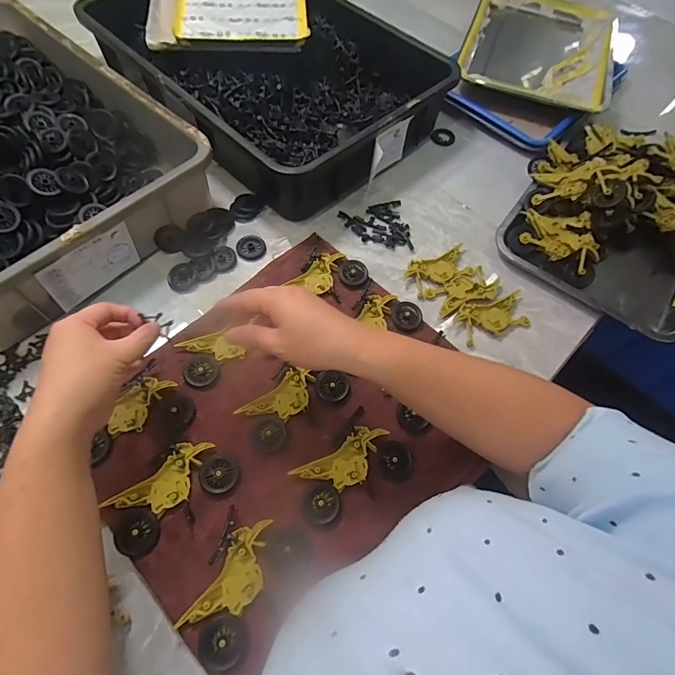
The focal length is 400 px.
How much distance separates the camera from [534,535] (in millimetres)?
252

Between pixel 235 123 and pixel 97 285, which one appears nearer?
pixel 97 285

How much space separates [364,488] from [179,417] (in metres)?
0.20

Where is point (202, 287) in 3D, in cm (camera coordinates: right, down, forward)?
(-17.3, -6.4, 51.0)

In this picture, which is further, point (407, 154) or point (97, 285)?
point (407, 154)

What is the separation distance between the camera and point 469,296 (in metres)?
0.51

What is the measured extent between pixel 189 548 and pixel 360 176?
0.50 m

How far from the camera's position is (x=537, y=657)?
0.609 feet

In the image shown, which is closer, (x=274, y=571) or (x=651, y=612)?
(x=651, y=612)

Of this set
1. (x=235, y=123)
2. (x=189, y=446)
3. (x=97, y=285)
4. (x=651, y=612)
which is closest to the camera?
(x=651, y=612)

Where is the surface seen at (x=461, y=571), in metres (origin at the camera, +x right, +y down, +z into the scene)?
(0.077, 0.146, 0.247)

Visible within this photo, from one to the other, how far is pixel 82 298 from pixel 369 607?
1.465 feet

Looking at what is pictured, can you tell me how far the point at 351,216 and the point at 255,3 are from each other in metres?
0.42

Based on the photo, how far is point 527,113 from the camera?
2.312 ft

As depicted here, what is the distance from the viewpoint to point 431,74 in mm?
777

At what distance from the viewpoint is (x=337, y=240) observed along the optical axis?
555 millimetres

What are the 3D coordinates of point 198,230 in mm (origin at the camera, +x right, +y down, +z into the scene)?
(-181, -139, 516)

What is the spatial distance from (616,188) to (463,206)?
19.3 centimetres

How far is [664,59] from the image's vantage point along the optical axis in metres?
1.05

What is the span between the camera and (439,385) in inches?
11.99

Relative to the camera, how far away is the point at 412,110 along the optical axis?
0.55 meters

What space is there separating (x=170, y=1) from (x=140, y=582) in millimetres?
823

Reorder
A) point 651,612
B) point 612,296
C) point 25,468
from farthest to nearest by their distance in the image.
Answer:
point 612,296
point 25,468
point 651,612
